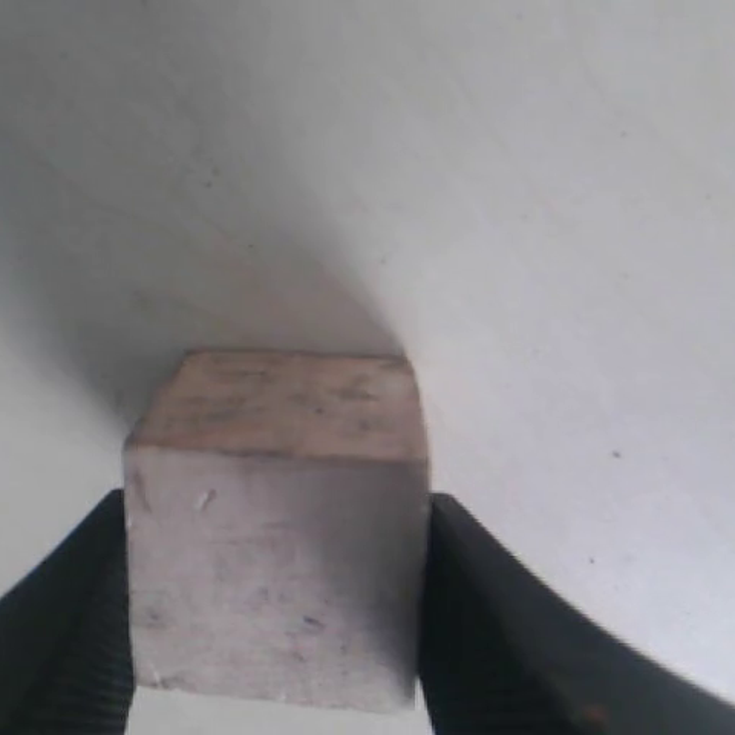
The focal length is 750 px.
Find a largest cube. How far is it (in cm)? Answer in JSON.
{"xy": [276, 466], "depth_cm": 9.4}
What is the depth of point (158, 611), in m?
0.100
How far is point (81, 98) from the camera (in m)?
0.118
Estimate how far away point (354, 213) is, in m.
0.118
